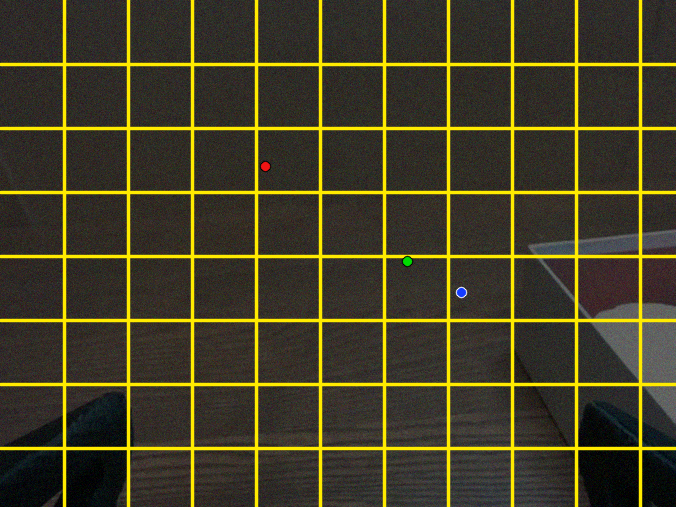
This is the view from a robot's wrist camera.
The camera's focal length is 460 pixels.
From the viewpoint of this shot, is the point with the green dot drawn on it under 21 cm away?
No
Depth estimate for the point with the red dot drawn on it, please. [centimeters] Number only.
59.6
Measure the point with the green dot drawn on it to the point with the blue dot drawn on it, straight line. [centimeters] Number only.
7.5
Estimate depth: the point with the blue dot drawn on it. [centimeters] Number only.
41.9
